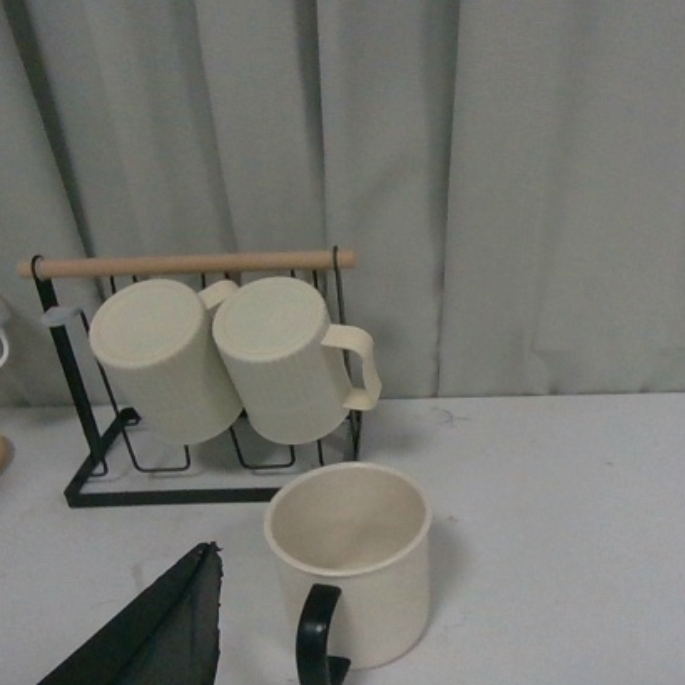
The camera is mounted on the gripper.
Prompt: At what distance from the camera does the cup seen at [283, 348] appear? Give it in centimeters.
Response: 41.6 cm

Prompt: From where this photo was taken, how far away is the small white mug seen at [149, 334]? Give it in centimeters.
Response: 42.2 cm

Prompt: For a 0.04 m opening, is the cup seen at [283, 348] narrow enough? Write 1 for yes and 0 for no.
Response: 0

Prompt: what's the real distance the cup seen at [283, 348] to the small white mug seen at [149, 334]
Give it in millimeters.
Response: 87 mm

